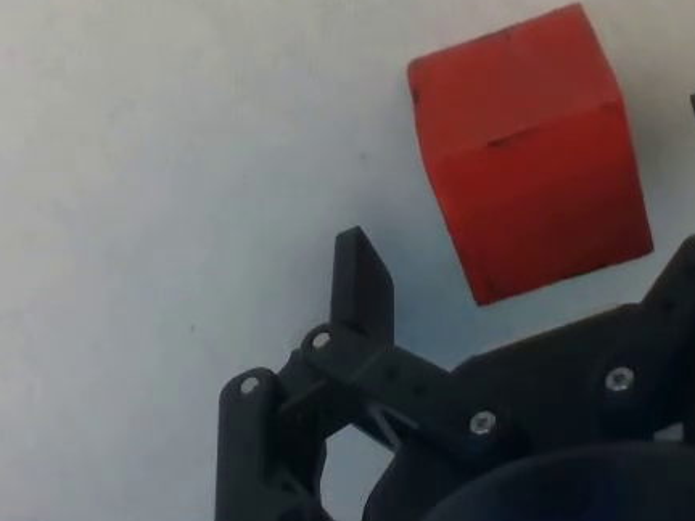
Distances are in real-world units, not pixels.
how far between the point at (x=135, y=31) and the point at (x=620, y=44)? 12.9 centimeters.
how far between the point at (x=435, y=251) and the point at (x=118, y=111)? 10.3 centimeters.
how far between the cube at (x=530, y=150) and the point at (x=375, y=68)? 6.0 centimeters.
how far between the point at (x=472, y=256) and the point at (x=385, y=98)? 5.7 centimeters.
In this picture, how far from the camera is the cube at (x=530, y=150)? 23.1 centimeters.
